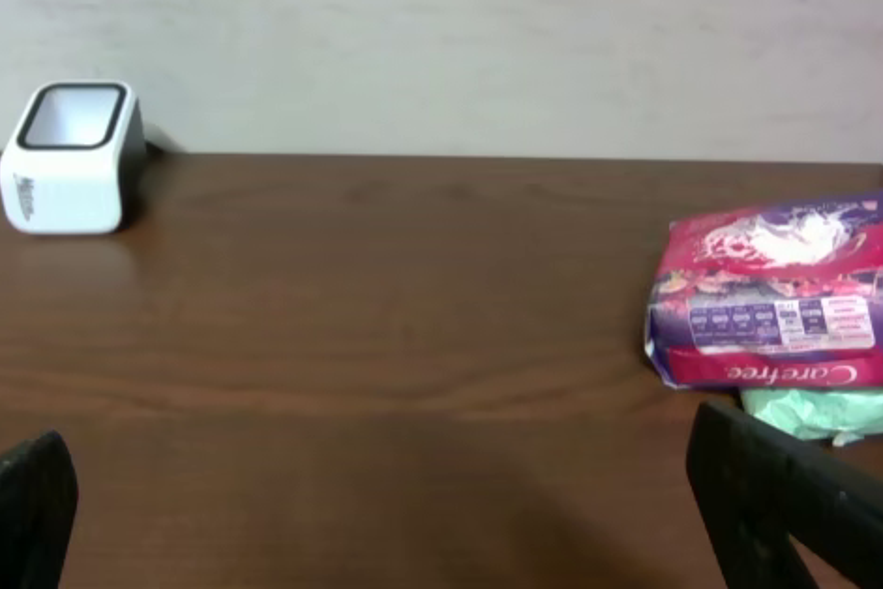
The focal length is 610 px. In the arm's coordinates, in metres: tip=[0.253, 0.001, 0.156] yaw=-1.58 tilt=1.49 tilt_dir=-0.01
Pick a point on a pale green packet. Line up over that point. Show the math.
Pale green packet: pixel (829, 411)
Where the gripper would land: below the picture
Offset right in the picture ~ 0.232 m
Offset up in the picture ~ 0.157 m
Picture right, in the arm's axes = (cos(yaw), sin(yaw)) = (cos(-1.58), sin(-1.58)) = (-0.009, -1.000)
Picture up, in the arm's axes = (-sin(yaw), cos(yaw)) = (1.000, -0.009)
Move = offset right * picture right + offset up * picture up = 0.232 * (-0.009, -1.000) + 0.157 * (1.000, -0.009) = (0.155, -0.233) m
Goal = tip + move = (0.253, 0.001) + (0.155, -0.233) = (0.408, -0.232) m
Distance to move = sqrt(0.155**2 + (-0.233)**2) = 0.280 m
Lined up before moving (within 0.02 m)? 0.280 >= 0.02, so no
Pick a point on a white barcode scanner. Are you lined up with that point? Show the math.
White barcode scanner: pixel (70, 158)
Where the gripper would land: below the picture
Offset right in the picture ~ -0.213 m
Offset up in the picture ~ 0.344 m
Picture right, in the arm's axes = (cos(yaw), sin(yaw)) = (cos(-1.58), sin(-1.58)) = (-0.009, -1.000)
Picture up, in the arm's axes = (-sin(yaw), cos(yaw)) = (1.000, -0.009)
Move = offset right * picture right + offset up * picture up = -0.213 * (-0.009, -1.000) + 0.344 * (1.000, -0.009) = (0.346, 0.210) m
Goal = tip + move = (0.253, 0.001) + (0.346, 0.210) = (0.599, 0.211) m
Distance to move = sqrt(0.346**2 + 0.210**2) = 0.405 m
Lined up (within 0.02 m)? 0.405 >= 0.02, so no
